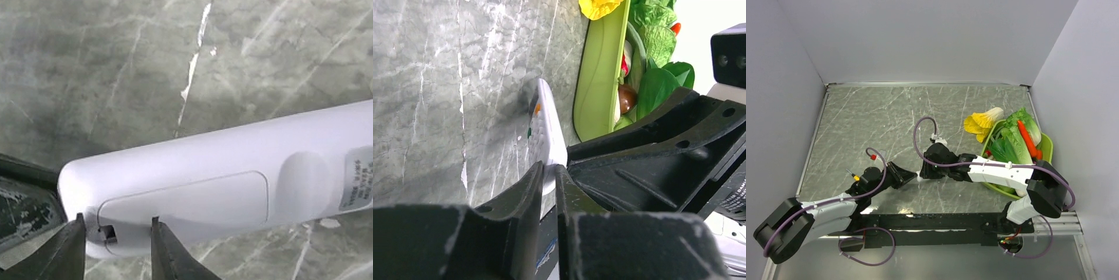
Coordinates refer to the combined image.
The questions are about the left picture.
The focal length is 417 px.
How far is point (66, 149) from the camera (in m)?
0.256
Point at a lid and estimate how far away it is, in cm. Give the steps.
Location: (182, 205)
Endpoints: (108, 230), (267, 197)
Apparent size = sqrt((267 - 108)**2 + (230 - 197)**2) = 162 px
Actual size ~ 5.7 cm
Distance from the camera = focal length * actual size / apparent size = 417 * 5.7 / 162 = 14.7 cm
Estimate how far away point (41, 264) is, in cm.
10.3
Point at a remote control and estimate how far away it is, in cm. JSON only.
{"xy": [250, 181], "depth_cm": 14.5}
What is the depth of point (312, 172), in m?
0.148
